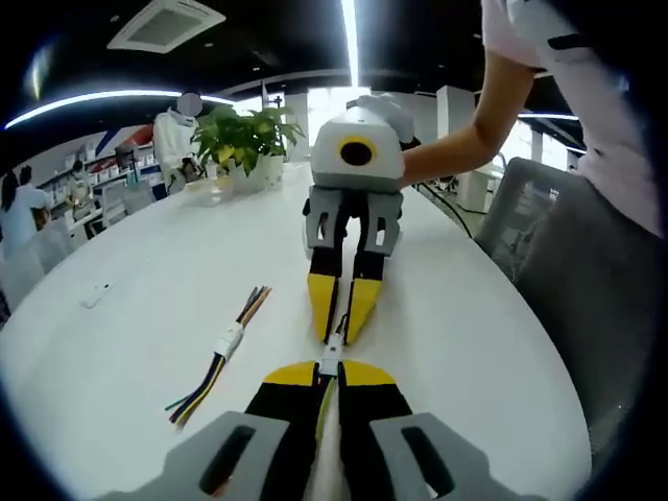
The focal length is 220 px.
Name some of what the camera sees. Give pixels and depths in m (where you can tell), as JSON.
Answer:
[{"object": "potted plant", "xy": [245, 132], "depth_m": 0.559}, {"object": "white connector", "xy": [225, 342], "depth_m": 0.147}, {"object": "mesh chair", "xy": [543, 240]}, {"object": "white table", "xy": [136, 261]}]

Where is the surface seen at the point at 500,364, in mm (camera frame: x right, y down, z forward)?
(133, 83, 121)

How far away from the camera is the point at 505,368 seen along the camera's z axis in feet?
0.379

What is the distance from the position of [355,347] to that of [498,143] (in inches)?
15.40

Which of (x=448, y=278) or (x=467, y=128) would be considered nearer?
(x=448, y=278)

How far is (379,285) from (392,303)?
53mm

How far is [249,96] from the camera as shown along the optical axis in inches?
177.30

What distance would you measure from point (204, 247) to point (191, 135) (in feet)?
4.803

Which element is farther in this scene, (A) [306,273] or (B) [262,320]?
(A) [306,273]

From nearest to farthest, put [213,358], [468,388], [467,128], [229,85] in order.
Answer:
[468,388], [213,358], [467,128], [229,85]

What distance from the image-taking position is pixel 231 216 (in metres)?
0.460

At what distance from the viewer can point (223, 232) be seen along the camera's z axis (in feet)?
1.222

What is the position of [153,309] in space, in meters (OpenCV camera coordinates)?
(-0.201, 0.056, 0.184)

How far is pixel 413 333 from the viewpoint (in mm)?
164

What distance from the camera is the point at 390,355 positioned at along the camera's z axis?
14.7 centimetres

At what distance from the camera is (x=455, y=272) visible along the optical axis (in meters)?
0.238

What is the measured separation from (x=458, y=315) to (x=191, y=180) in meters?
1.432

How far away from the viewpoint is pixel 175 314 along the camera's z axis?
0.181 metres
